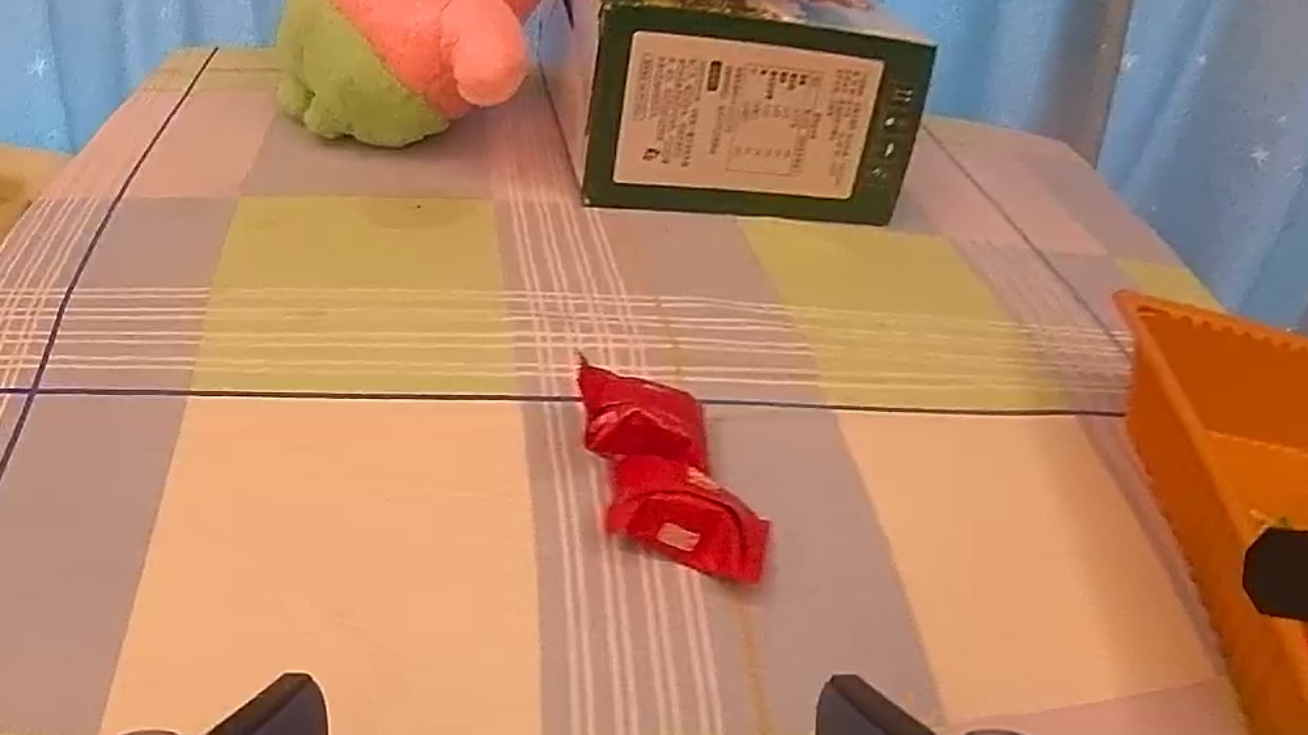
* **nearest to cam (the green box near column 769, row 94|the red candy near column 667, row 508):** The red candy.
